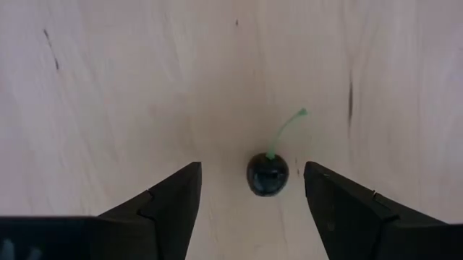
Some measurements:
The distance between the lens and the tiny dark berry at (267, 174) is 12.6 cm.
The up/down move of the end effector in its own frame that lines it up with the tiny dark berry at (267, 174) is 0.9 cm down.
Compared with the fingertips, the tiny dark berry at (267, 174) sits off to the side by 0.8 cm to the right.
